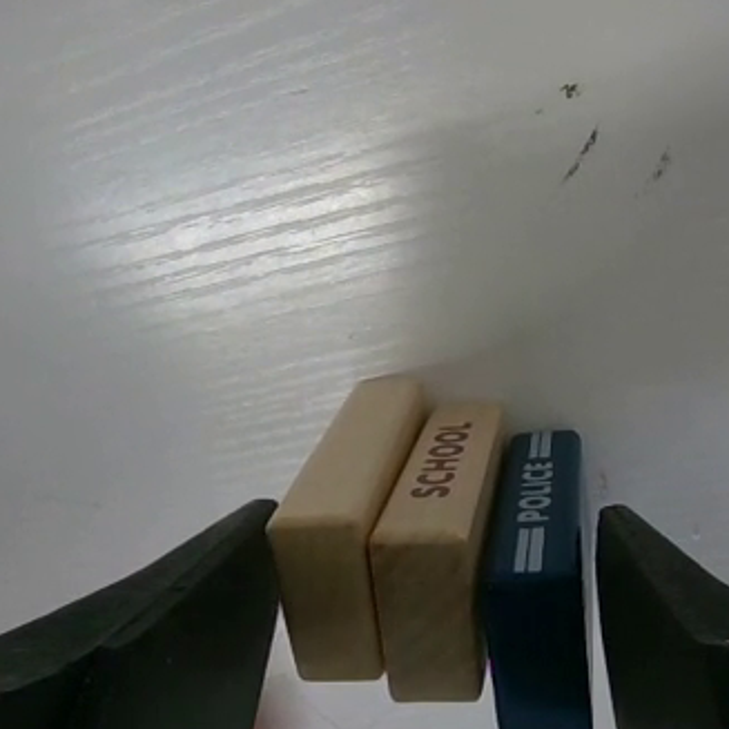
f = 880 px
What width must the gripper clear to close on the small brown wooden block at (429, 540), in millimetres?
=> 16 millimetres
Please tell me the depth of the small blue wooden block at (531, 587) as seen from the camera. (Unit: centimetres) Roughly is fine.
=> 13 centimetres
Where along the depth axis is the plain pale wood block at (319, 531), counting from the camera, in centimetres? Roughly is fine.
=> 13 centimetres
